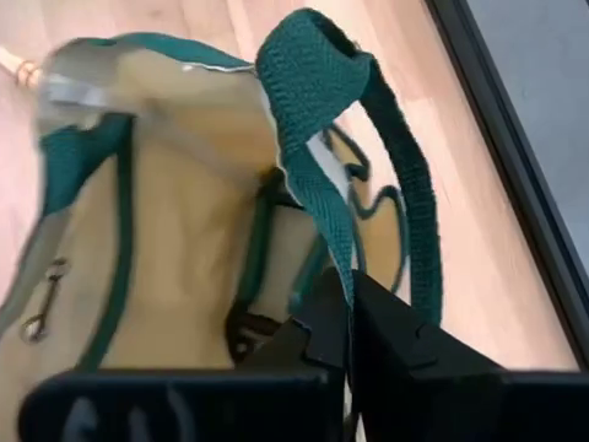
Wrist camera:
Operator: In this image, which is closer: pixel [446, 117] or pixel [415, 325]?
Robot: Pixel [415, 325]
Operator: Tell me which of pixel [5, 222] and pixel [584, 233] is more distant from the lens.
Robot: Pixel [584, 233]
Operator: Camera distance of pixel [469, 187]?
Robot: 29.1 cm
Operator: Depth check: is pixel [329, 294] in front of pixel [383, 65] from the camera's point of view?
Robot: Yep
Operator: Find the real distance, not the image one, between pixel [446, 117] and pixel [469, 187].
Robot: 5.7 cm
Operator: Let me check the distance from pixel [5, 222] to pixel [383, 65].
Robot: 28.3 cm
